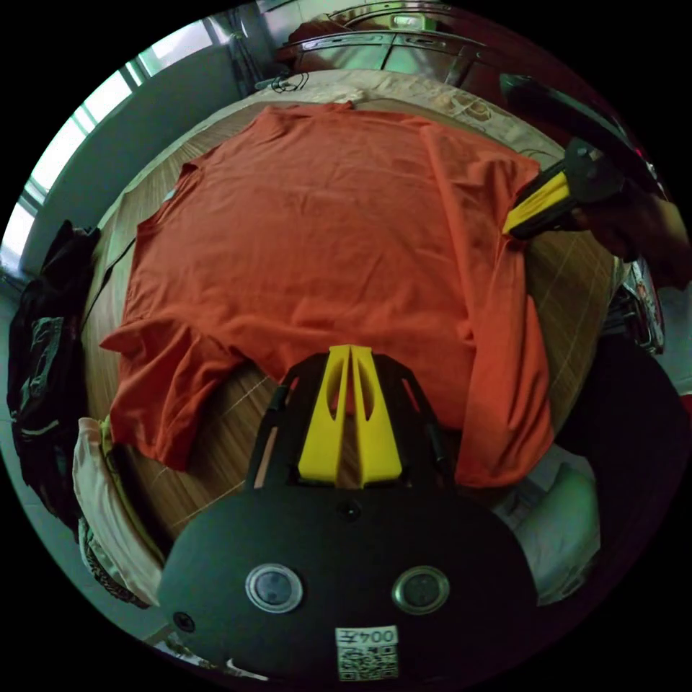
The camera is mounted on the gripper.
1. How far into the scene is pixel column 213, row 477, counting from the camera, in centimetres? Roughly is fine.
23 cm or so.
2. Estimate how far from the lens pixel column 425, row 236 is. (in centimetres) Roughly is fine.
I'd say 26 cm.
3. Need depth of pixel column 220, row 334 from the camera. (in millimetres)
238 mm from the camera.
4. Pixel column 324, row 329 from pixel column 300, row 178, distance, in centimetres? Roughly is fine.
That's roughly 33 cm.
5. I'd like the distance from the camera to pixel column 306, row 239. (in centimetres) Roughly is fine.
About 28 cm from the camera.
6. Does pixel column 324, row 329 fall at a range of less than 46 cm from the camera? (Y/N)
Y
